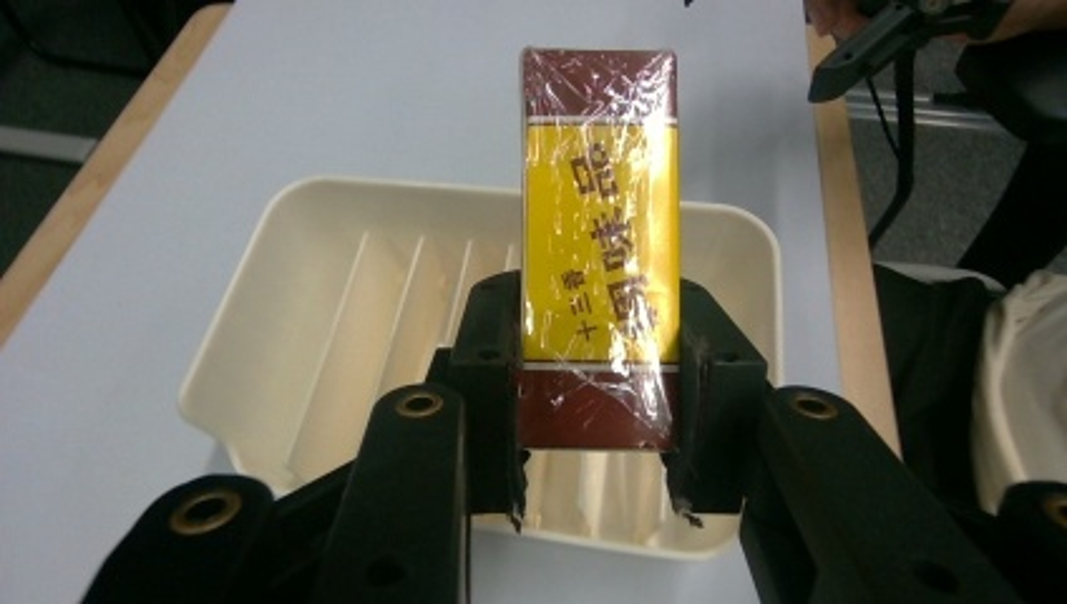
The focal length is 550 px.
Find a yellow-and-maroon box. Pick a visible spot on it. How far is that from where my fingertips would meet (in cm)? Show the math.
Where the fingertips would meet: pixel (580, 338), depth ≈ 11.4 cm
Yellow-and-maroon box: pixel (602, 257), depth ≈ 9.0 cm
Forward = object depth − fingertip depth = 9.0 − 11.4 = -2.4 cm
Right of the fingertips ≈ 0.2 cm
Down from the fingertips ≈ -1.5 cm
Total distance = √(forward² + right² + down²) = √((-2.4)² + 0.2² + (-1.5)²) = 2.8 cm
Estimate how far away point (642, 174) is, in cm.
9.1
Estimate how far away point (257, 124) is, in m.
0.430
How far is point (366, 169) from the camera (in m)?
0.397
